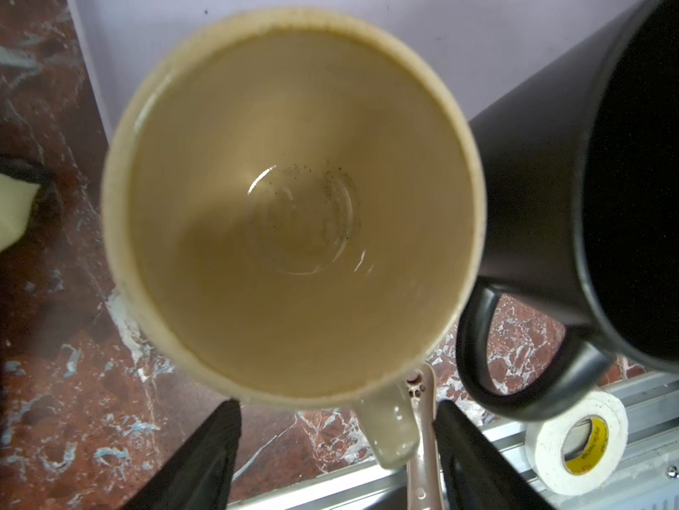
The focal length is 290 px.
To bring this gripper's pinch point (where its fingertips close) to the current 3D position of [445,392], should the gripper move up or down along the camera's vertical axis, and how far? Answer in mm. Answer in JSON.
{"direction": "down", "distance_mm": 32}

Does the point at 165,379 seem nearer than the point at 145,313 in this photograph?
No

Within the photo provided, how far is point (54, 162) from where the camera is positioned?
0.13 meters

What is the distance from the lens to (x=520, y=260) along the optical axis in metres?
0.08

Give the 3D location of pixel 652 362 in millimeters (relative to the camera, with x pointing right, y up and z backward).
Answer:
(76, -24, -70)

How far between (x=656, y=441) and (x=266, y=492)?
288 mm

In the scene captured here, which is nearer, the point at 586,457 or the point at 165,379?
the point at 165,379

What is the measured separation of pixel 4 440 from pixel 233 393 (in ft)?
0.55

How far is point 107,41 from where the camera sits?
0.12 meters

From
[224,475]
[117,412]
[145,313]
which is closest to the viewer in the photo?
[145,313]

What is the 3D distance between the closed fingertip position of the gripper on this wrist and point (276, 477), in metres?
0.11

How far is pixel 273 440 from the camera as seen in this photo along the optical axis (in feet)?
0.55

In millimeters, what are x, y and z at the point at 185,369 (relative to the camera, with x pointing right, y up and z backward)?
(-34, -24, -63)

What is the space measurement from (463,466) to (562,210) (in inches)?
2.52

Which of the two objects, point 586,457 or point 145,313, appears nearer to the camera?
point 145,313

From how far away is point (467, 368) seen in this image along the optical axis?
0.11m

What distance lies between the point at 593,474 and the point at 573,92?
0.846 feet

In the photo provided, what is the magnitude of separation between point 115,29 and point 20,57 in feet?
0.14

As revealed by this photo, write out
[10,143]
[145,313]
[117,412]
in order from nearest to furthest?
[145,313], [10,143], [117,412]

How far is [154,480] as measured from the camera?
6.2 cm

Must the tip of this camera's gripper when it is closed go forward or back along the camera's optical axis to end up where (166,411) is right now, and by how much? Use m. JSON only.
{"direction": "forward", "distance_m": 0.059}

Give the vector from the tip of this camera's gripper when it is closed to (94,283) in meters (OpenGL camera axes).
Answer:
(-0.119, 0.038, -0.045)

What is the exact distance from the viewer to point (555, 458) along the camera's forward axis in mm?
193

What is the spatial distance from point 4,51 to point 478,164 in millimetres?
195

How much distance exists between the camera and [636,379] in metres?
0.21

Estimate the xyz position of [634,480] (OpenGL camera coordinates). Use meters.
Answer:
(0.223, -0.159, -0.219)

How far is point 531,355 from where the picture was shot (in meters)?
0.19
